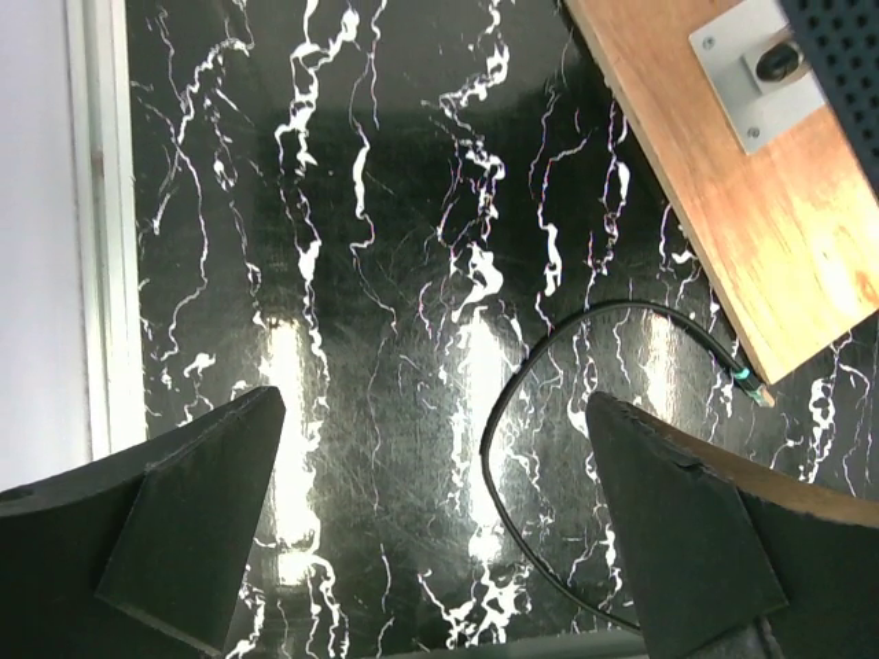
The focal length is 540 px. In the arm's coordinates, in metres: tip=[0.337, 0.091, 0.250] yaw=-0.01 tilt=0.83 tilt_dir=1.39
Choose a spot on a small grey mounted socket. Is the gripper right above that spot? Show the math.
Small grey mounted socket: pixel (762, 62)
Where the gripper would land: (378, 344)
Gap right in the picture ≈ 0.262 m
Gap up in the picture ≈ 0.200 m
Picture right, in the arm's axes = (cos(yaw), sin(yaw)) = (cos(-0.01), sin(-0.01)) = (1.000, -0.010)
Picture up, in the arm's axes = (-sin(yaw), cos(yaw)) = (0.010, 1.000)
Move = gap right × picture right + gap up × picture up = 0.262 × (1.000, -0.010) + 0.200 × (0.010, 1.000) = (0.264, 0.197) m
Target = tip + move = (0.337, 0.091) + (0.264, 0.197) = (0.601, 0.288) m
Length of the move = √(0.264² + 0.197²) = 0.329 m
Lined up (within 0.02 m)? 0.329 ≥ 0.02, so no
